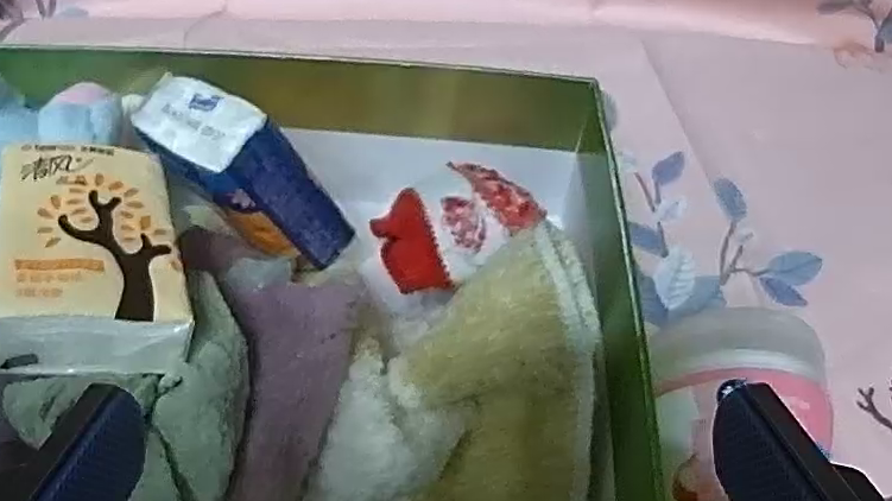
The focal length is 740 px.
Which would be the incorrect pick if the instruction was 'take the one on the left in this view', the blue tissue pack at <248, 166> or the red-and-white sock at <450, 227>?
the red-and-white sock
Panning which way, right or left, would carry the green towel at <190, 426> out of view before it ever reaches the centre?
right
